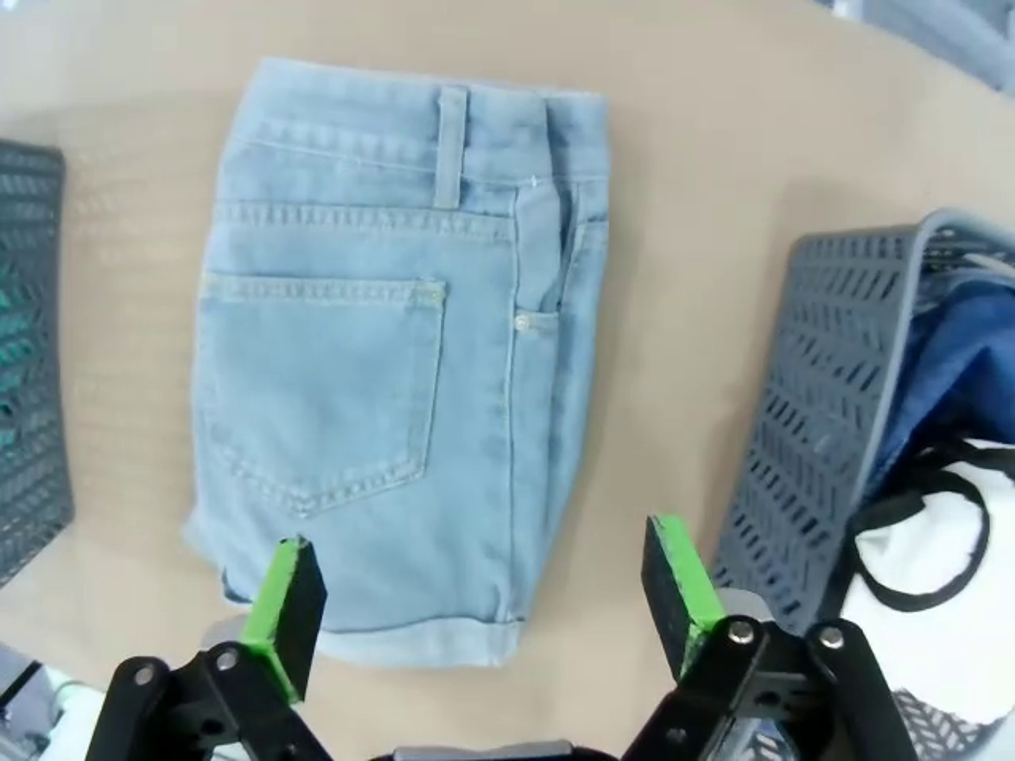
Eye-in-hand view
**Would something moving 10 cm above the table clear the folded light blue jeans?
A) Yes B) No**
A

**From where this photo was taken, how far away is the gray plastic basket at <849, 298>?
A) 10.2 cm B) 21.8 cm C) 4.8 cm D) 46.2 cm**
B

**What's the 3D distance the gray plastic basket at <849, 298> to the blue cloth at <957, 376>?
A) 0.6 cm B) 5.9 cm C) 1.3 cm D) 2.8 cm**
B

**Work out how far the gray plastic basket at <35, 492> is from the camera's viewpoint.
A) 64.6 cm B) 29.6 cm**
B

